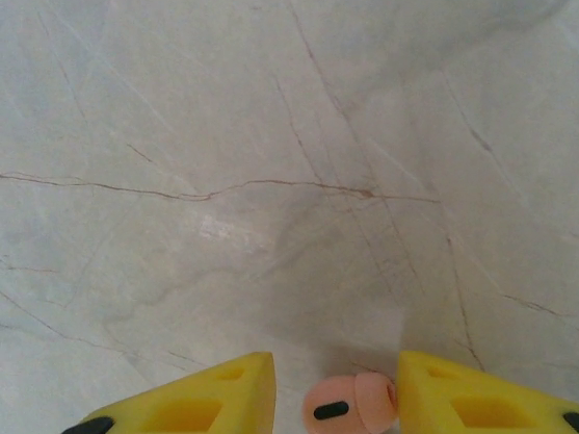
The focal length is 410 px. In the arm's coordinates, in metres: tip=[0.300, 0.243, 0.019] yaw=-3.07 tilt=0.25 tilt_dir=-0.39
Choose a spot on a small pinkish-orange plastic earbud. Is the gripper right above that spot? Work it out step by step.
Small pinkish-orange plastic earbud: pixel (347, 409)
Spot straight below the gripper: (340, 352)
Gap right in the picture ≈ 0.003 m
Gap up in the picture ≈ -0.010 m
Picture right, in the arm's axes = (cos(yaw), sin(yaw)) = (cos(-3.07), sin(-3.07)) = (-0.997, -0.072)
Picture up, in the arm's axes = (-sin(yaw), cos(yaw)) = (0.072, -0.997)
Move = gap right * picture right + gap up * picture up = 0.003 * (-0.997, -0.072) + (-0.010) * (0.072, -0.997) = (-0.004, 0.010) m
New position = tip + move = (0.300, 0.243) + (-0.004, 0.010) = (0.296, 0.253) m
Distance to move = sqrt((-0.004)^2 + 0.010^2) = 0.011 m
Lined up (within 0.02 m)? 0.011 < 0.02, so yes
